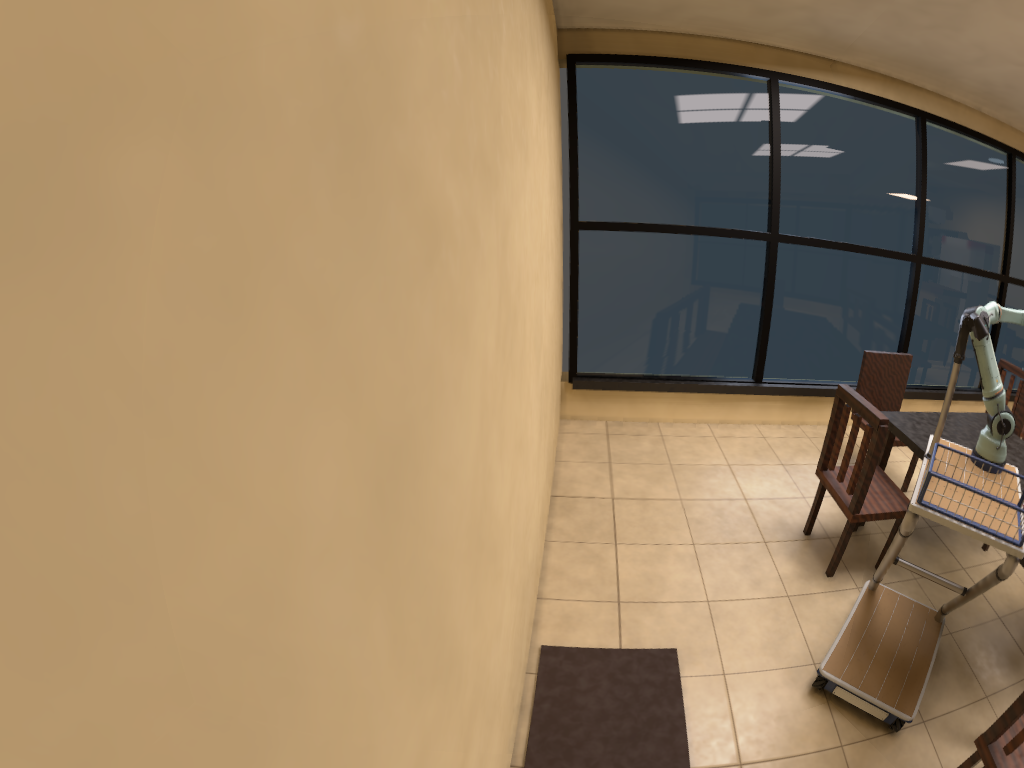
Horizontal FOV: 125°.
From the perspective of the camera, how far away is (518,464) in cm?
120.5

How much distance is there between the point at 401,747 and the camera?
0.354 metres

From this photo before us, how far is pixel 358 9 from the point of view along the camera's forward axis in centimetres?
23.9

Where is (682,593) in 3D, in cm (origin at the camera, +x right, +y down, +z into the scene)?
(84.8, 104.2, 207.8)

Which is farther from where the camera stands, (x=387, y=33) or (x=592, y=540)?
(x=592, y=540)

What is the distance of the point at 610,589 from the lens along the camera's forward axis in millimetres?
2153

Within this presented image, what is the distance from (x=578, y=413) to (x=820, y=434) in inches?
86.80

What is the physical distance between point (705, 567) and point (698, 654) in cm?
59.9

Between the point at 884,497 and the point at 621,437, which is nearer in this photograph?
the point at 884,497

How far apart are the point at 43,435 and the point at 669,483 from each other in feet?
10.617

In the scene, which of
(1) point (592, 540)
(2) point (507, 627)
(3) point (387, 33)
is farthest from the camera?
(1) point (592, 540)

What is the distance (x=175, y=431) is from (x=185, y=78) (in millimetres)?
137

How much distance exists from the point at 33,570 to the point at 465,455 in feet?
1.809

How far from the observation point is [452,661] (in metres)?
0.555

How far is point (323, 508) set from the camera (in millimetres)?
259

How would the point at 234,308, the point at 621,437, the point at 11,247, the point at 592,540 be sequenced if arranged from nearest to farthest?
1. the point at 11,247
2. the point at 234,308
3. the point at 592,540
4. the point at 621,437

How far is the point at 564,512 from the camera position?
2782 mm

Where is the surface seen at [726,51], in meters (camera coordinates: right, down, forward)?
(1.644, -2.548, 2.715)

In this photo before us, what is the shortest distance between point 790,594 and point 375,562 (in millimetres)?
2418

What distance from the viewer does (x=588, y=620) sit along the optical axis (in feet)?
6.469

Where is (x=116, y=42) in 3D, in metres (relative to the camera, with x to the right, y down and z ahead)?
(-0.131, -0.113, 0.086)

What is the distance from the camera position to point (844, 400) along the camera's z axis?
198.8 centimetres

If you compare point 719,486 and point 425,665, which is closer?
point 425,665
